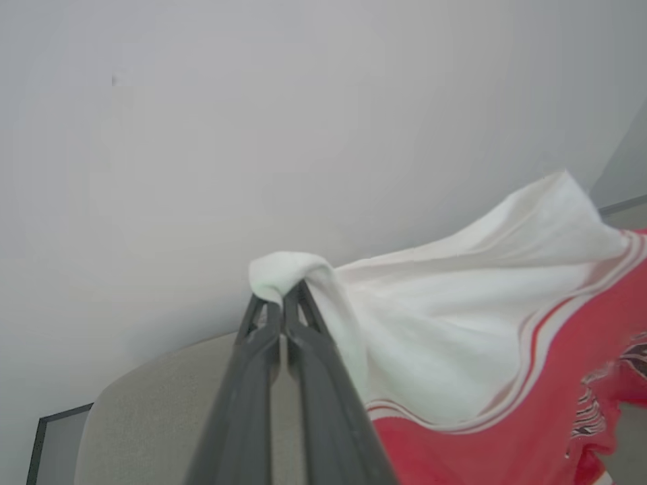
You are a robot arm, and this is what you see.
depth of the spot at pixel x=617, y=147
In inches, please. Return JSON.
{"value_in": 22.7}

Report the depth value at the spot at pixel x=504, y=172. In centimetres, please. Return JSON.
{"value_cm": 54.9}

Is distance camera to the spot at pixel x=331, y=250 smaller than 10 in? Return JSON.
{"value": false}

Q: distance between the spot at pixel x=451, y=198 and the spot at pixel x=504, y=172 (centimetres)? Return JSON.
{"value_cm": 8.7}

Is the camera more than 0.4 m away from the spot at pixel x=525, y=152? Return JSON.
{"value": true}

